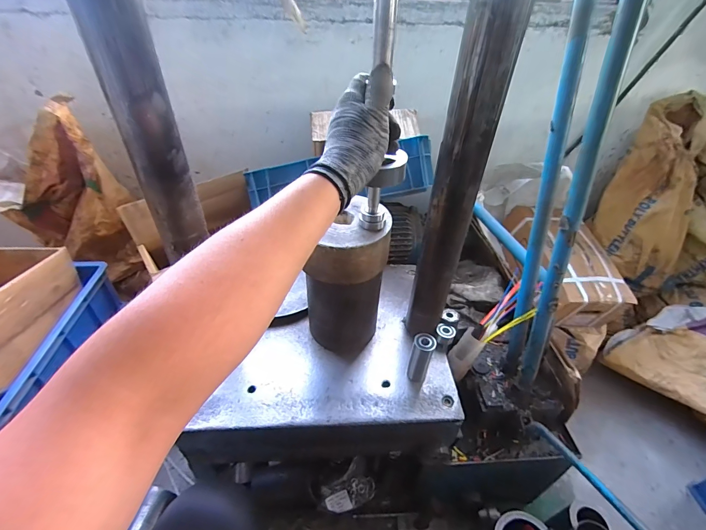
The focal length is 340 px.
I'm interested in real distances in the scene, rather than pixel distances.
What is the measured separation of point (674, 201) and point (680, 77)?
38.4cm

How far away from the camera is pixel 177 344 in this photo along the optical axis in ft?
0.747

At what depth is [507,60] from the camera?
0.374 m

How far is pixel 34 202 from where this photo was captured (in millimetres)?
896

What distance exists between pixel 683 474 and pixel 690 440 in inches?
5.25

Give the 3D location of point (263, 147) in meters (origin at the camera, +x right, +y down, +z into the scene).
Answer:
(-0.268, -0.352, 1.034)

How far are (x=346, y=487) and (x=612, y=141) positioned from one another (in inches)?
51.86

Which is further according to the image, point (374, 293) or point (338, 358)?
point (338, 358)

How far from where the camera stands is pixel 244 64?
902 millimetres

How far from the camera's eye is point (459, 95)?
15.99 inches

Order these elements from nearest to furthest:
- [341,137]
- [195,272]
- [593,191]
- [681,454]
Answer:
[195,272] < [341,137] < [681,454] < [593,191]

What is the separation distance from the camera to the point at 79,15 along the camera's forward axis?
33.2 centimetres

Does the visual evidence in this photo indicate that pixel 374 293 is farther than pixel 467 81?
Yes

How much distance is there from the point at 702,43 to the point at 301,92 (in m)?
1.143

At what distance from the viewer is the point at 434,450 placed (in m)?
0.605

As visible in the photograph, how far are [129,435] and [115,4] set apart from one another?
0.380m

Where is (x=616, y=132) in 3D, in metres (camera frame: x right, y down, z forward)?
(0.858, -0.431, 1.123)

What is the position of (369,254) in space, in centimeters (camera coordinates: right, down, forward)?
(2.3, -1.4, 48.5)

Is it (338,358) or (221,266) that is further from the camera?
(338,358)

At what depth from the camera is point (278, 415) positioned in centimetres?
54.4

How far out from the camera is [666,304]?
1.171 metres

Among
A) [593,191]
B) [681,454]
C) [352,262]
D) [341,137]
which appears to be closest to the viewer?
[341,137]

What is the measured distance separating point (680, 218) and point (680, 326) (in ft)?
1.158
